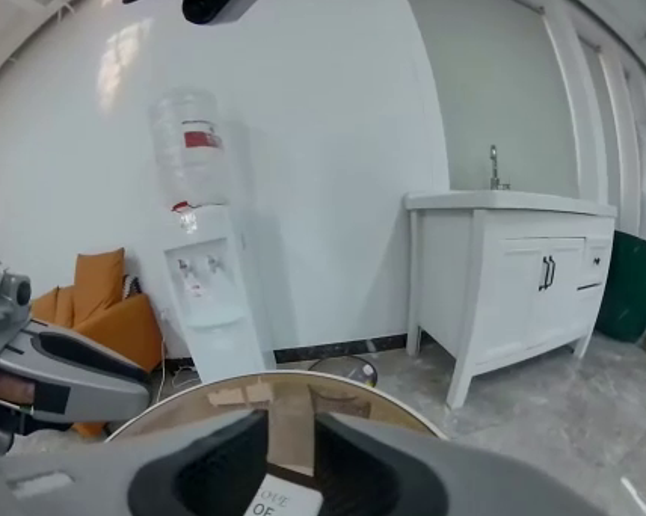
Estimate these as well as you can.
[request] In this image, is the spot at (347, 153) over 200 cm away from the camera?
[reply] nope
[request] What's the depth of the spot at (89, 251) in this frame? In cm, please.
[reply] 94.7 cm
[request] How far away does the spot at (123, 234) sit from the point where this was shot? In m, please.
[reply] 0.969 m
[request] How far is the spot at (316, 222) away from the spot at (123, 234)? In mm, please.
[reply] 1044 mm
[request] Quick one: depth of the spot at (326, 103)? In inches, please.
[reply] 38.6 in
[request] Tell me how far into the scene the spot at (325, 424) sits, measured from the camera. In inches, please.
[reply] 3.1 in
